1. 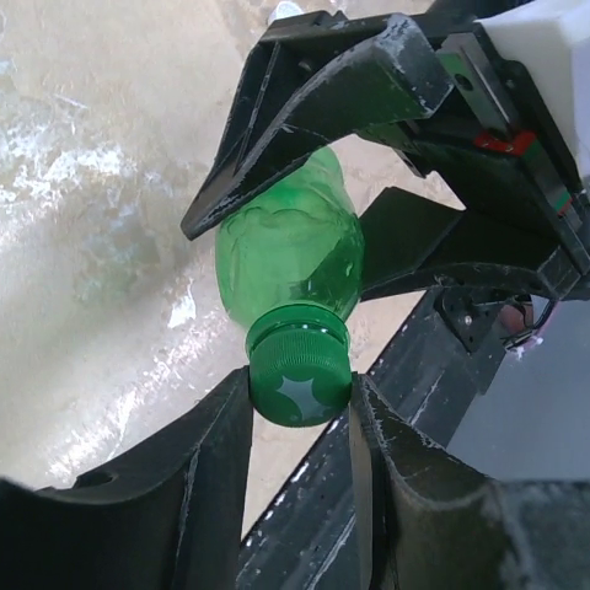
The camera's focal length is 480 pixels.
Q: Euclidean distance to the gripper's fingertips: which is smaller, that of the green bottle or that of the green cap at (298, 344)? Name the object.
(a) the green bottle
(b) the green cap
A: b
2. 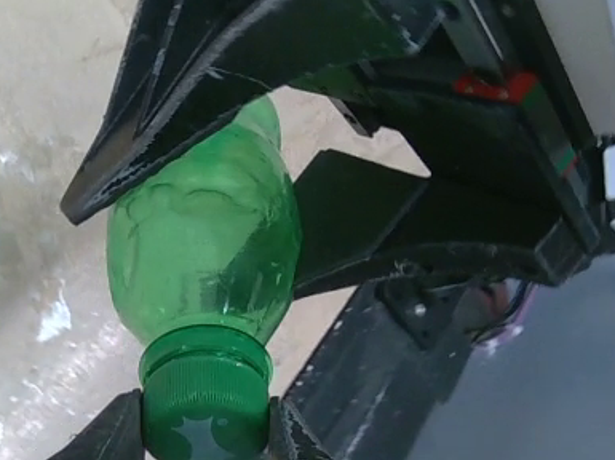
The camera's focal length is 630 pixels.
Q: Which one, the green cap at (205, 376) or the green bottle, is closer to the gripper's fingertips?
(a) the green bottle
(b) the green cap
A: b
